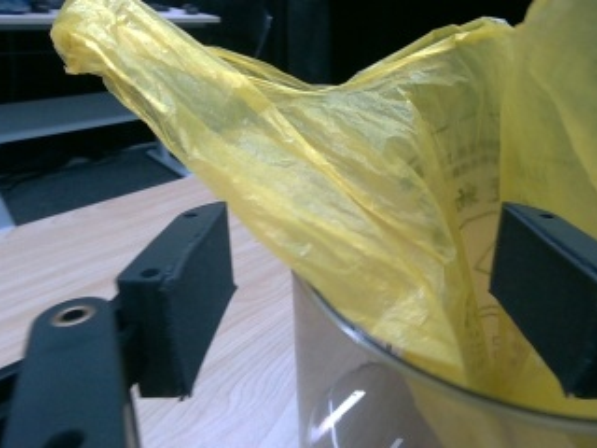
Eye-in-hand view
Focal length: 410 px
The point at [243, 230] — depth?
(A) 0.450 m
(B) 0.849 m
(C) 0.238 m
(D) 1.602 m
(A) 0.450 m
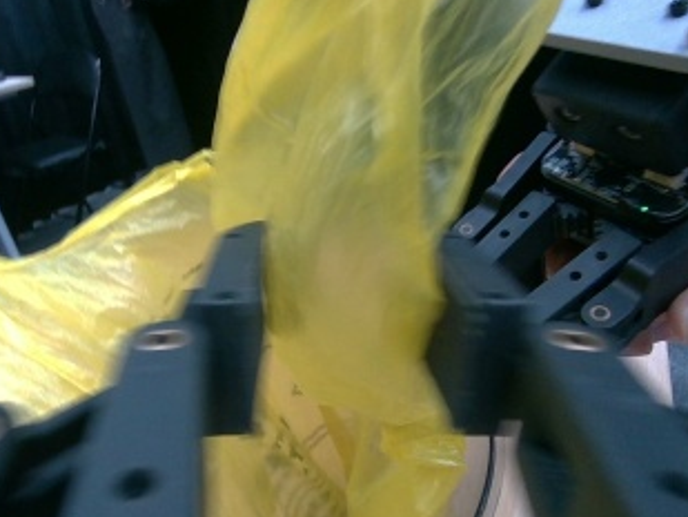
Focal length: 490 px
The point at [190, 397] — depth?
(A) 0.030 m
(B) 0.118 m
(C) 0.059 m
(C) 0.059 m
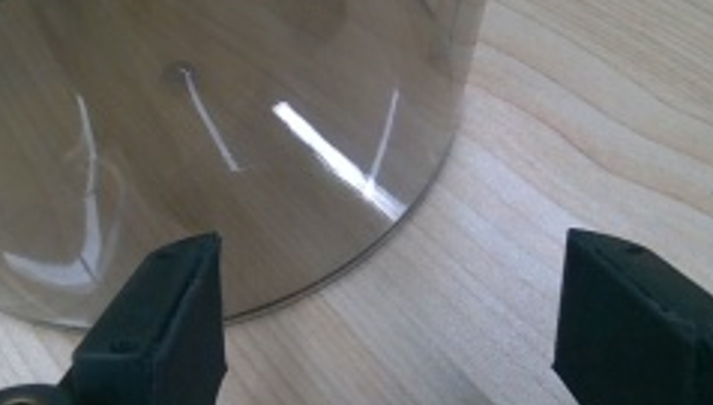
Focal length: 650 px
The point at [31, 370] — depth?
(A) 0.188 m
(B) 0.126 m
(B) 0.126 m
